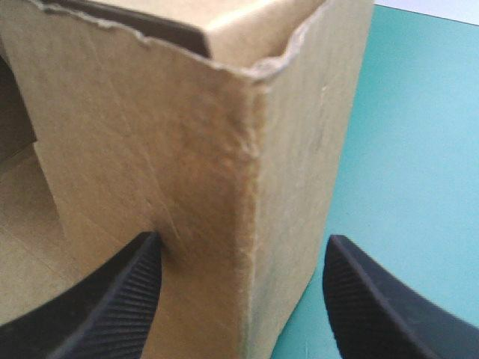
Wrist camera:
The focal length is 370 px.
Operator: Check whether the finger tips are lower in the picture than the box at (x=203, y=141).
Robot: yes
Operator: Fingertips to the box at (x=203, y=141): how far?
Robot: 53 mm
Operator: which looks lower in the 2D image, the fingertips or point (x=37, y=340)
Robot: point (x=37, y=340)
